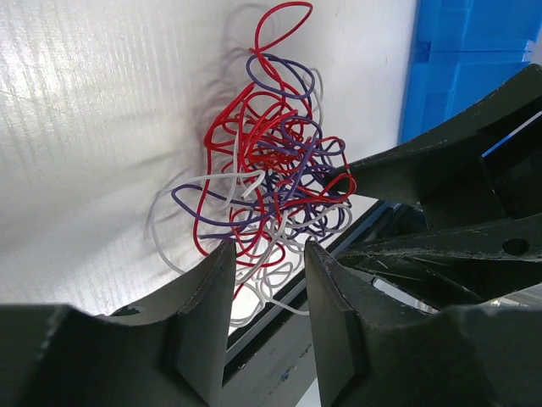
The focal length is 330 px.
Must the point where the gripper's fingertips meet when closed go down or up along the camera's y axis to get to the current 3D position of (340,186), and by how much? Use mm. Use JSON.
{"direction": "up", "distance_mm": 30}

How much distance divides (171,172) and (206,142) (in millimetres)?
24

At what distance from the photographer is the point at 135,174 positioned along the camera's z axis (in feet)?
0.485

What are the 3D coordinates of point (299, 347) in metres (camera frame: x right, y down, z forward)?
(0.026, 0.138, 0.332)

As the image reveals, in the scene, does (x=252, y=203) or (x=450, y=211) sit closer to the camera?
(x=252, y=203)

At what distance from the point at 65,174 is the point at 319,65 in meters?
0.189

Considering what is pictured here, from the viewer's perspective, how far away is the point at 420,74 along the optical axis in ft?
1.296

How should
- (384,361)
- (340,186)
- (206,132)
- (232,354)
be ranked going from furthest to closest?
(232,354) > (340,186) > (206,132) > (384,361)

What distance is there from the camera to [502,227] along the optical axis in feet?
0.482

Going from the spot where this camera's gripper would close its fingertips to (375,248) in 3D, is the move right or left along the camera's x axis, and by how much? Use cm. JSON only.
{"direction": "right", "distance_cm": 5.2}

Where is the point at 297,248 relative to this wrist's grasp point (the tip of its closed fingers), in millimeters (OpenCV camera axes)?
(22, 17, 132)

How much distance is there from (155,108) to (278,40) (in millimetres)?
92

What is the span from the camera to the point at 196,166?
0.175 meters

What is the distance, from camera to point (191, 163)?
0.562 feet

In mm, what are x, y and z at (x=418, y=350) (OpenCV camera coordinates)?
(18, 18, 41)

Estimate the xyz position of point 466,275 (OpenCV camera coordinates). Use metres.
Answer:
(0.102, 0.035, 0.174)

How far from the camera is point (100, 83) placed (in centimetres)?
12.6

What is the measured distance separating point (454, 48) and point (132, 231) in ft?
1.265

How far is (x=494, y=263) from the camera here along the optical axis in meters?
0.169

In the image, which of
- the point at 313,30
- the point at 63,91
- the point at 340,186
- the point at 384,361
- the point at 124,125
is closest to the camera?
the point at 384,361

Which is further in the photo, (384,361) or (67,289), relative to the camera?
(67,289)

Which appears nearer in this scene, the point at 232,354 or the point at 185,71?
the point at 185,71

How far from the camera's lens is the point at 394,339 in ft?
0.148

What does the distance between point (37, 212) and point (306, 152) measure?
0.116m

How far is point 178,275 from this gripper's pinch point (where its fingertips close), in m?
0.064

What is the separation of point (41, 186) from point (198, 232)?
8.3 centimetres

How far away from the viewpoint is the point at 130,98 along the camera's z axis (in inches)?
5.41
